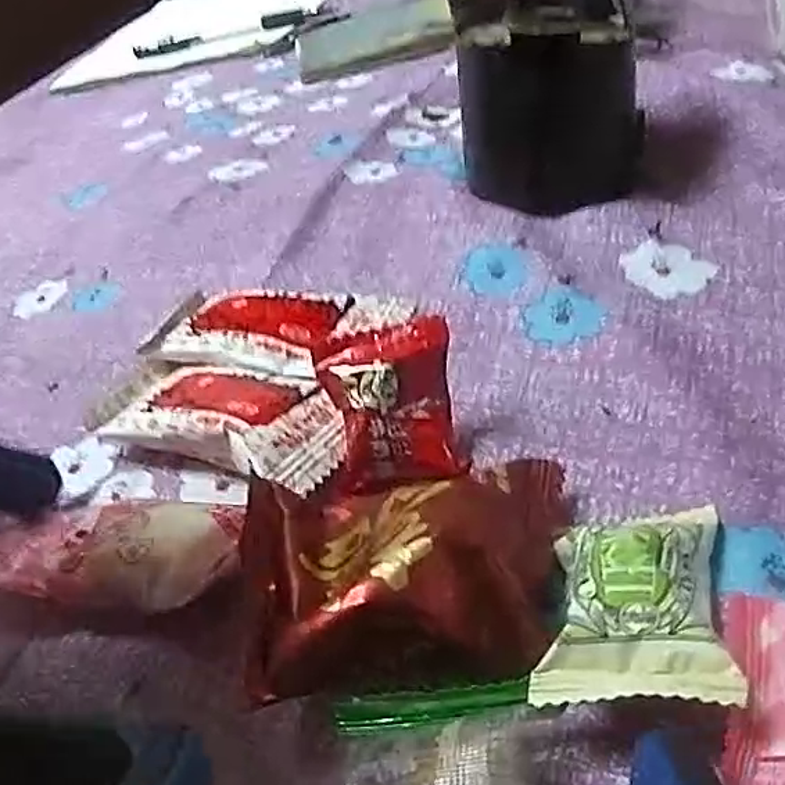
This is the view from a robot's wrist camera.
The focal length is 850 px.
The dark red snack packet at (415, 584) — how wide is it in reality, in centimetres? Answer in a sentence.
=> Edge to edge, the dark red snack packet at (415, 584) spans 3.8 centimetres.
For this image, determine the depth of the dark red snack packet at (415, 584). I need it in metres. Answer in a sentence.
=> The dark red snack packet at (415, 584) has a depth from the camera of 0.145 metres.
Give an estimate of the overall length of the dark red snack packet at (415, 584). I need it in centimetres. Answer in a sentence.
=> The longest measurement of the dark red snack packet at (415, 584) is around 5.7 centimetres.
